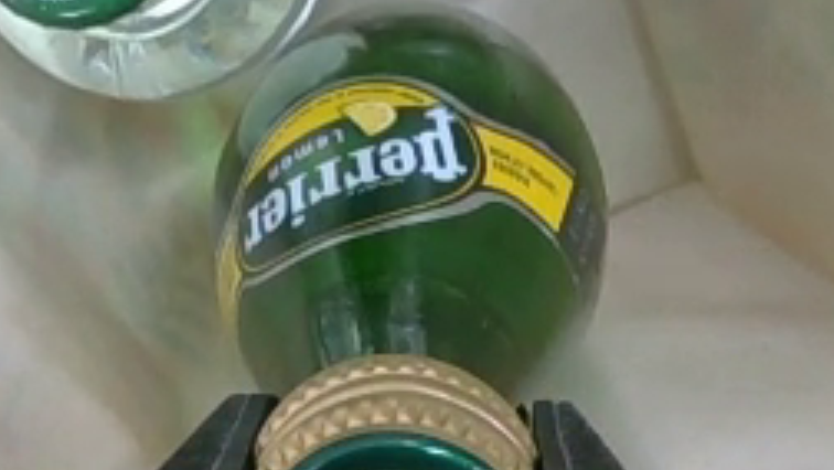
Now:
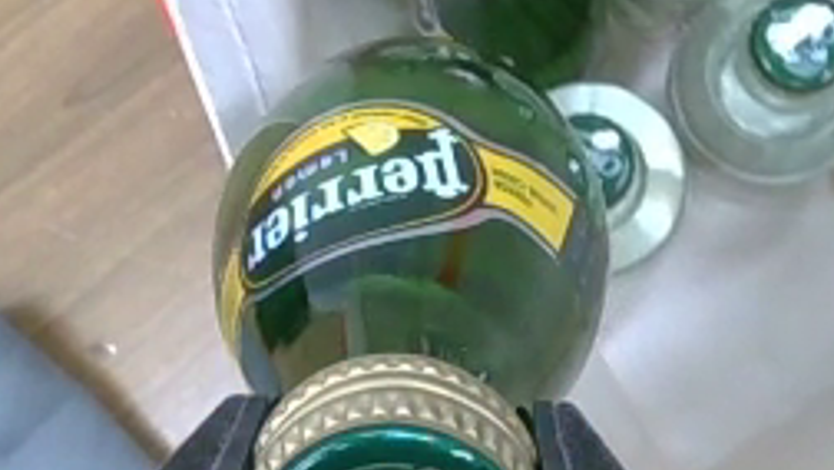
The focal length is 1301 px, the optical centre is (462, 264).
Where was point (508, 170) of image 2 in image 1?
moved
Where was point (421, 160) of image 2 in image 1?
moved
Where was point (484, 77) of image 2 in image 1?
moved
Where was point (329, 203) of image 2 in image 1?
moved
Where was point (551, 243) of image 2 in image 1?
moved
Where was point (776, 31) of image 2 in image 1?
out of view
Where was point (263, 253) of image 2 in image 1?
moved
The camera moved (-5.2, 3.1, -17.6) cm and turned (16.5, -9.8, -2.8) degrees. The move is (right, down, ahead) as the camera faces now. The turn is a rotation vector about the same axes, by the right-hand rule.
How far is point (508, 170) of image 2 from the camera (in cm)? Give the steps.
In image 1: it moved, so can't triangulate
Depth ≈ 17.7 cm
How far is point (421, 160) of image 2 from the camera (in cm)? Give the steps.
In image 1: it moved, so can't triangulate
Depth ≈ 17.2 cm
